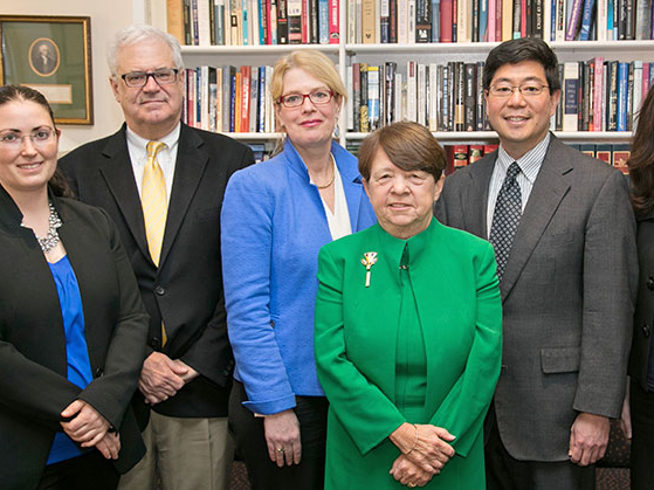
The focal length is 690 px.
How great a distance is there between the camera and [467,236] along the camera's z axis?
5.43 feet

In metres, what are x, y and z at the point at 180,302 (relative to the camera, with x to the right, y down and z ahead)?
(-0.40, 0.16, 1.94)

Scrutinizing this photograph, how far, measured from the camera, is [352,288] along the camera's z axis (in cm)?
162

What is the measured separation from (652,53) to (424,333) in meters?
2.53

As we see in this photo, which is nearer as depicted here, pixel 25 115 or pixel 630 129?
pixel 25 115

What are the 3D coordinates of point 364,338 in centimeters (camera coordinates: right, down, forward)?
(9, 21, 158)

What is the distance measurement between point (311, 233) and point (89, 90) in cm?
236

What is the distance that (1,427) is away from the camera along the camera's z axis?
158 centimetres

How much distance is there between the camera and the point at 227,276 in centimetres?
177

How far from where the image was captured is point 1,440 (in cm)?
157

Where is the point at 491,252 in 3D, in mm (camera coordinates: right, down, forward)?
(393, 17, 1633)

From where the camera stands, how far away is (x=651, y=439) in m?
1.83

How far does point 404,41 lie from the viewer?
3298 mm

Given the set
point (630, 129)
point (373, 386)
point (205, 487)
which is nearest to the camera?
point (373, 386)

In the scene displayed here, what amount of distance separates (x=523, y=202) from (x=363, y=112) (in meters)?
1.67

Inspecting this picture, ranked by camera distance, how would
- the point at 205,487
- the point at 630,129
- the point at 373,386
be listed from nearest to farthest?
the point at 373,386 < the point at 205,487 < the point at 630,129

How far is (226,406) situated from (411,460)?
2.21 feet

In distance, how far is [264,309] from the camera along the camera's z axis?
1.74 metres

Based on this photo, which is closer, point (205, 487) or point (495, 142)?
point (205, 487)

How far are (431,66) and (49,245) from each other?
220 centimetres

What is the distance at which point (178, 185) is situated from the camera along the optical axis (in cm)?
200

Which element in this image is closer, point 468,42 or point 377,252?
point 377,252

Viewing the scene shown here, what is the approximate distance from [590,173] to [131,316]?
1.22 metres
